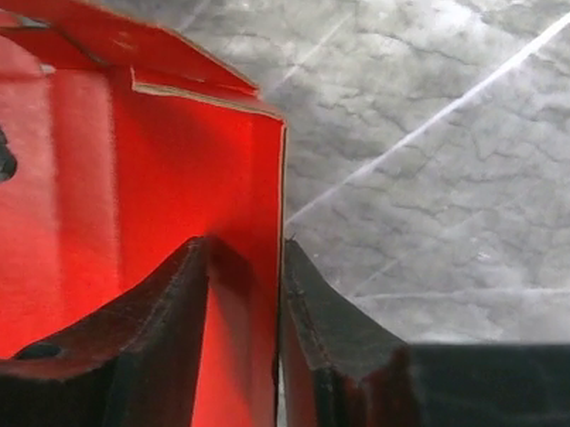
Depth comparison of the point at (184,328) and the point at (30,335): the farther is the point at (30,335).
Of the point at (263,297) and the point at (30,307), the lower depth value goes to the point at (263,297).
The vector from the point at (184,328) to the point at (30,307) has a length of 12 cm.
Taking depth into account, the point at (130,201) and the point at (263,297) are 7 cm apart.
From where the picture was taken, the point at (130,201) is about 19 cm away.
The point at (74,112) has a depth from the camera of 19 cm.
The distance of the point at (30,335) from the point at (74,112) is about 9 cm.
